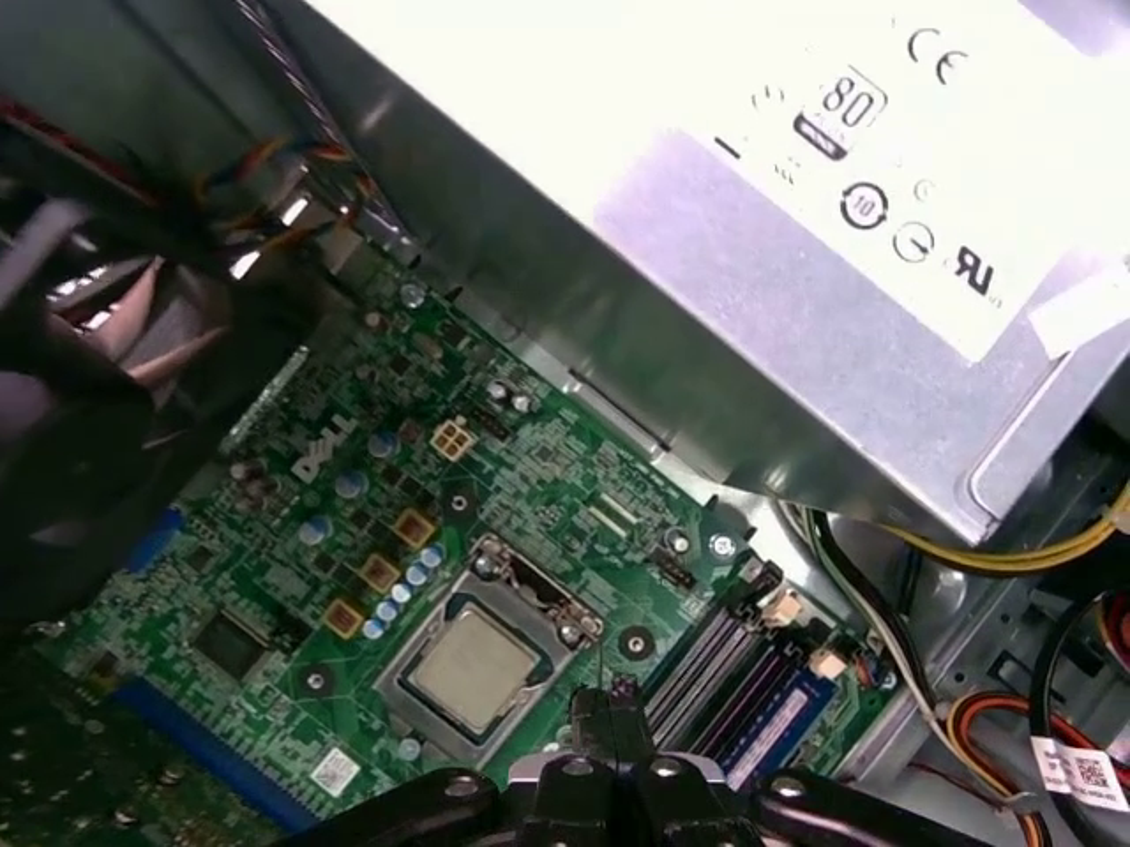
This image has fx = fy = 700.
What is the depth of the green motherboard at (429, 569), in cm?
23.3
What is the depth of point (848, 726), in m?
0.238
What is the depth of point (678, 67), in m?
0.093
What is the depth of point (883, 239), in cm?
9.4
